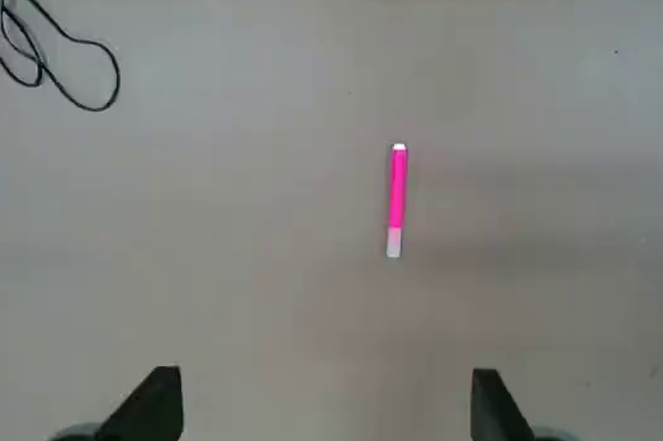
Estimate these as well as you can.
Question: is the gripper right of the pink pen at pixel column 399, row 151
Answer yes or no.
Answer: No.

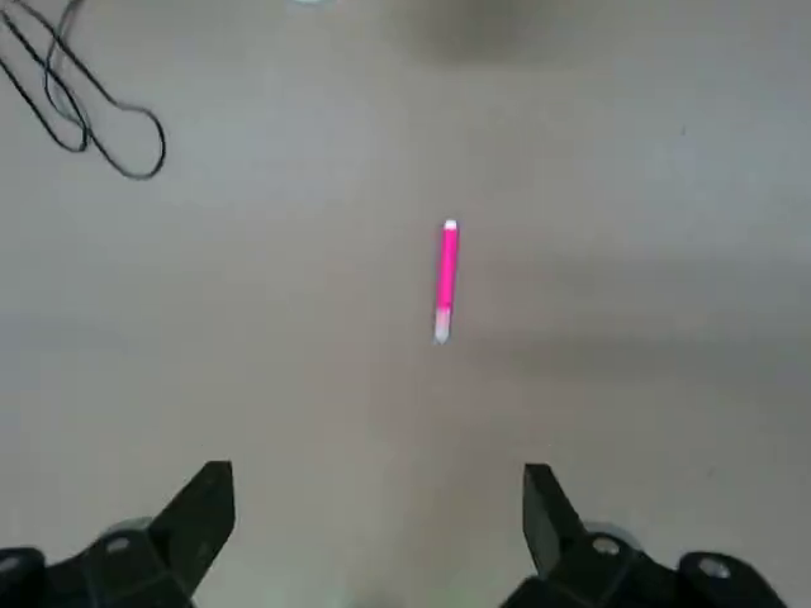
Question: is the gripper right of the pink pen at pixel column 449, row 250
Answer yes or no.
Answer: No.

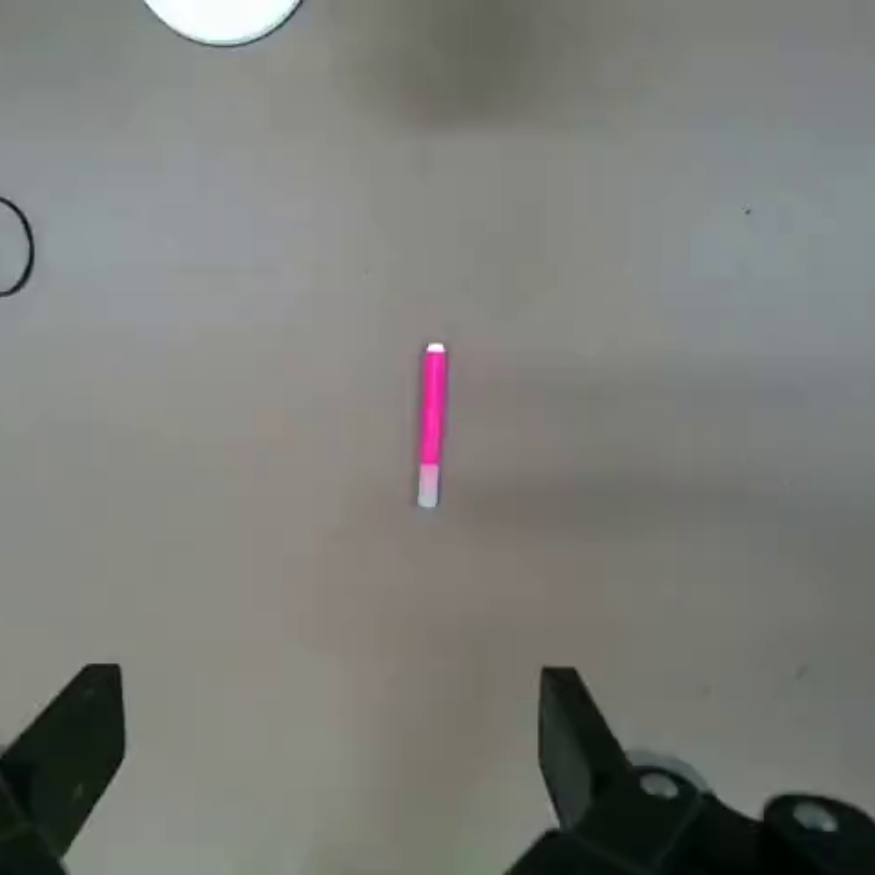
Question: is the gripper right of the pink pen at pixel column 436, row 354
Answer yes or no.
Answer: No.

